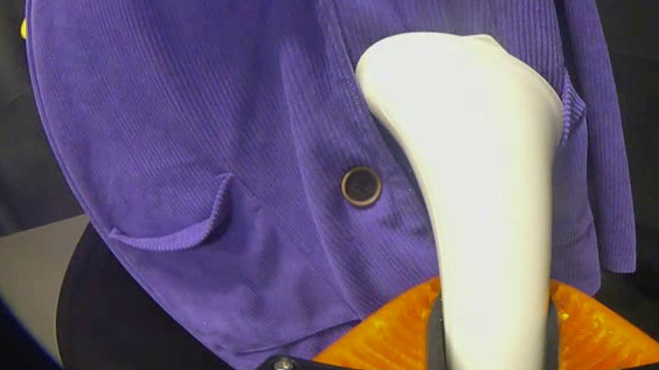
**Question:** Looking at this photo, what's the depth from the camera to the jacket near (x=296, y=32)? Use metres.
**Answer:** 0.157 m

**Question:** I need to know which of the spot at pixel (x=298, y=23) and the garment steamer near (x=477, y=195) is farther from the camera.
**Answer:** the spot at pixel (x=298, y=23)

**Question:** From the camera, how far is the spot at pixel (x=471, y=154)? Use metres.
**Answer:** 0.115 m

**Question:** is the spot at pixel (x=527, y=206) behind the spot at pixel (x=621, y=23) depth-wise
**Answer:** no

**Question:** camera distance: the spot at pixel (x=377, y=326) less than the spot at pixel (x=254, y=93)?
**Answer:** yes

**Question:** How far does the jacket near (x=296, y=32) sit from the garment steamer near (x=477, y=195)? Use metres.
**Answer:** 0.110 m

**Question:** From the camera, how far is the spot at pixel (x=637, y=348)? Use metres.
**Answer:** 0.072 m

